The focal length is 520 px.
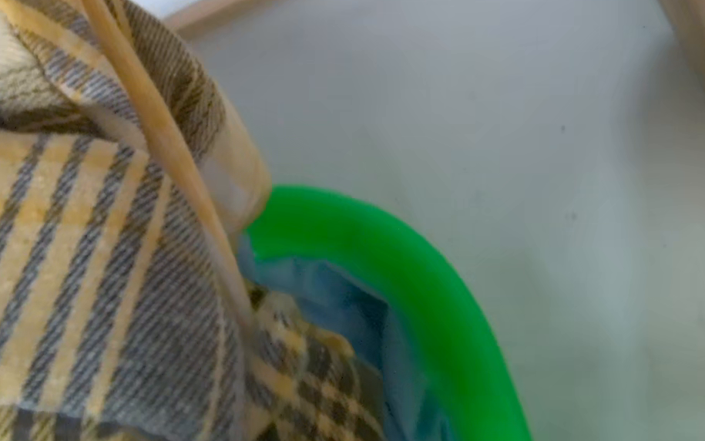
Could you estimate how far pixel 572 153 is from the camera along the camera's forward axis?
246 millimetres

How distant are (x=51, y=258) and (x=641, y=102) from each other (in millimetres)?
241

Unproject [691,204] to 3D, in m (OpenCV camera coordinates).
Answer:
(0.124, -0.009, 0.235)

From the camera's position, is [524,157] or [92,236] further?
[524,157]

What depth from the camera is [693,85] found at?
0.781 ft

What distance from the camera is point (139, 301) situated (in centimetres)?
6.9

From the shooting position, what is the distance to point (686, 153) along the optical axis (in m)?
0.237

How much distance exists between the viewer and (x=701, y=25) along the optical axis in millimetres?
225

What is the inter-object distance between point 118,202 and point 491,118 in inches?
8.34

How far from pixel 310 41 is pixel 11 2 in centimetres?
22.0

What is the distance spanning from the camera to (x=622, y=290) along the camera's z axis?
238 millimetres

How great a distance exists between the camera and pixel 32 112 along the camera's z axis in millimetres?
74

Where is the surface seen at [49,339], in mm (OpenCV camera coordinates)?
(-40, 15, 64)

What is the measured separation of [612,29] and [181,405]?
0.242 meters

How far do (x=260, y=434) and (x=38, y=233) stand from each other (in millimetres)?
48

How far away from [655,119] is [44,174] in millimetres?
240

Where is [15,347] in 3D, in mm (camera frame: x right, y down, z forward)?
(-44, 16, 62)

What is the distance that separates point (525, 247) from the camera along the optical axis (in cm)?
24.7

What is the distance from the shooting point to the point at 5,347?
6.2 cm

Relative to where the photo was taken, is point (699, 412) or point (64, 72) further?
point (699, 412)
